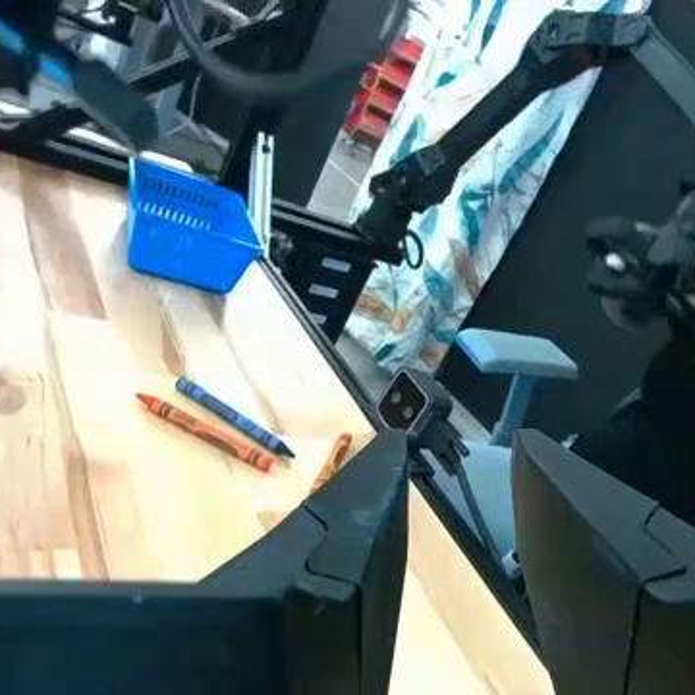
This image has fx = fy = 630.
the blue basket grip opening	10.9 centimeters.
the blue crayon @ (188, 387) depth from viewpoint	41.8 centimeters.
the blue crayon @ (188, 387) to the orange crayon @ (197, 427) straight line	4.2 centimeters.
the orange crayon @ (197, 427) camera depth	38.7 centimeters.
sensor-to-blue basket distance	53.1 centimeters.
